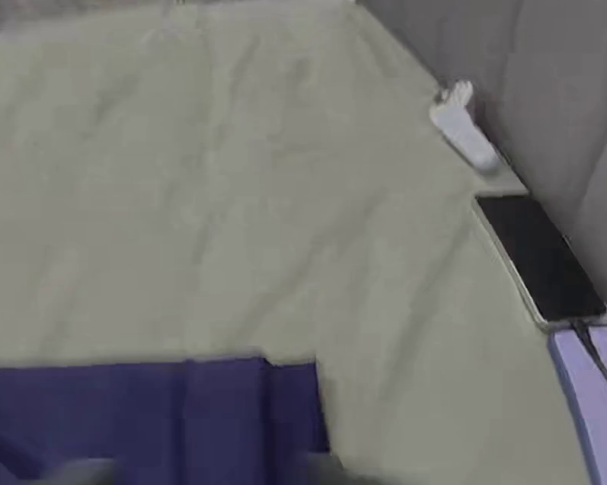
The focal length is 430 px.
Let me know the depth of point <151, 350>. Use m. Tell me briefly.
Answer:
Measured from the camera, point <151, 350> is 0.278m away.
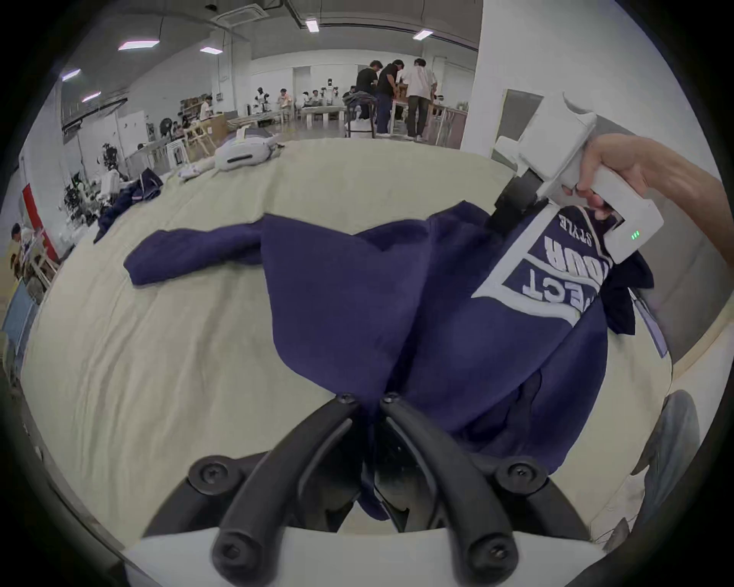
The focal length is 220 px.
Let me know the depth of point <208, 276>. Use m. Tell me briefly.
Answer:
Measured from the camera, point <208, 276> is 0.203m away.
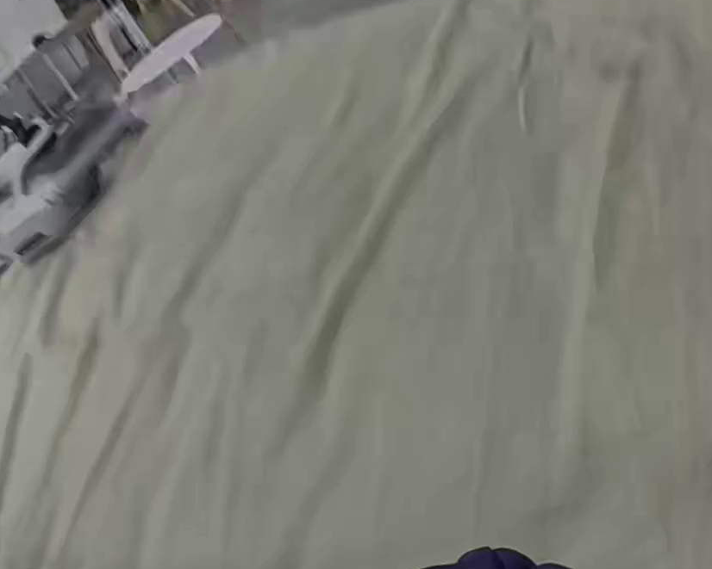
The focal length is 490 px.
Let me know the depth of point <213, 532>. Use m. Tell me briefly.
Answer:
Measured from the camera, point <213, 532> is 0.263m away.
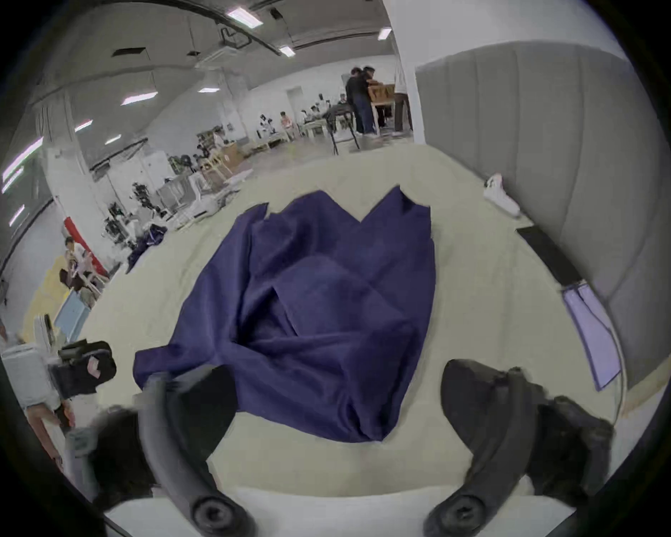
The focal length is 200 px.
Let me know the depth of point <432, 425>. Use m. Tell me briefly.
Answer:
Measured from the camera, point <432, 425> is 0.144m away.
